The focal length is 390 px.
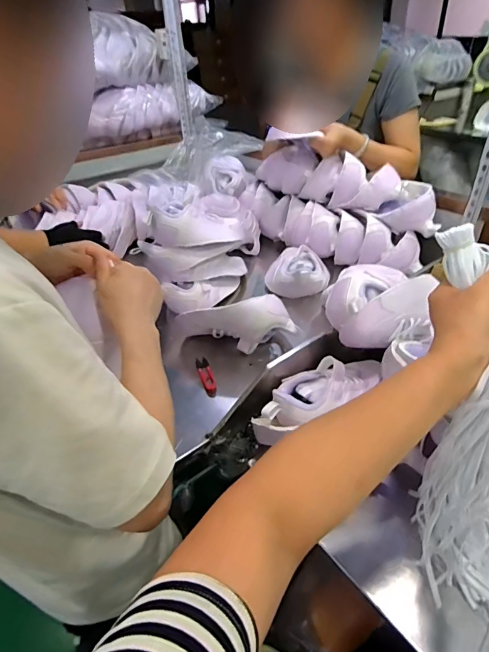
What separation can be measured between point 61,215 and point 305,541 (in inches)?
45.73

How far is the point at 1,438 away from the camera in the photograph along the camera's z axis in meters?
0.281

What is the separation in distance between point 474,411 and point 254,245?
2.749ft

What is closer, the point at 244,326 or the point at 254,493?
the point at 254,493

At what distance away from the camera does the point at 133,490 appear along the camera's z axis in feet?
1.113

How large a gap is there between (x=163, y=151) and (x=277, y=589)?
181.8 centimetres

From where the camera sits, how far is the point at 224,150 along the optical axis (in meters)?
1.369

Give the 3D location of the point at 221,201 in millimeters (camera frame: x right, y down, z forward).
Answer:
(-57, -323, 1023)

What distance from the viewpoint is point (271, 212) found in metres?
1.133

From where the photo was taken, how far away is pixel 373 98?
1025mm

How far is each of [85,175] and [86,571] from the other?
1524 mm

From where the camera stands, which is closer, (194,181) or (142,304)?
(142,304)

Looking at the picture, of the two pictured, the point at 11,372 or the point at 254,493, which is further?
the point at 254,493

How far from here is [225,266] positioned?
93.4cm

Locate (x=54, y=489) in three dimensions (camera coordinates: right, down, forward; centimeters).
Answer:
(-14.7, 12.7, 31.1)

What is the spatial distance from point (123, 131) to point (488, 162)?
1287mm

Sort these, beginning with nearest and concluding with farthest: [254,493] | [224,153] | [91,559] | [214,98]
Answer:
[254,493], [91,559], [224,153], [214,98]

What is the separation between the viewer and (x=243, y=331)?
737mm

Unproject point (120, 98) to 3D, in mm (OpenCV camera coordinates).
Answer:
(-464, -858, 1517)

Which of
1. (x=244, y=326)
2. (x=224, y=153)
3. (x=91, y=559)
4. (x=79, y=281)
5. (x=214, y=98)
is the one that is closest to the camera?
(x=91, y=559)

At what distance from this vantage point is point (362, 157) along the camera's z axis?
1.009 metres

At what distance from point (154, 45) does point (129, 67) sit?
0.554 ft

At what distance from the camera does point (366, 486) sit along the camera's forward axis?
317 mm
